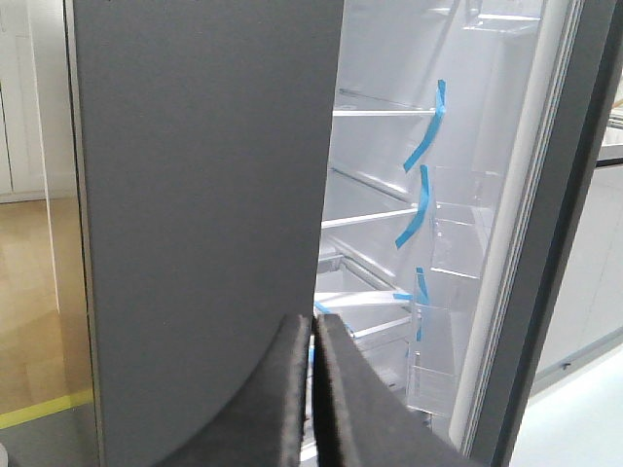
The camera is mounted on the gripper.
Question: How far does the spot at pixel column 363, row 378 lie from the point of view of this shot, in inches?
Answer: 3.3

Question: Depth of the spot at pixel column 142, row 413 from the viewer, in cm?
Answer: 60.4

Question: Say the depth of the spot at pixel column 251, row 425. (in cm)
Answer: 6.9

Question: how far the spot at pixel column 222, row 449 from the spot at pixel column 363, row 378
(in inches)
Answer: 1.1

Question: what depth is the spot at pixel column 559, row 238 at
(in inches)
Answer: 28.0

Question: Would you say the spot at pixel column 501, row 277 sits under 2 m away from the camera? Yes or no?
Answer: yes

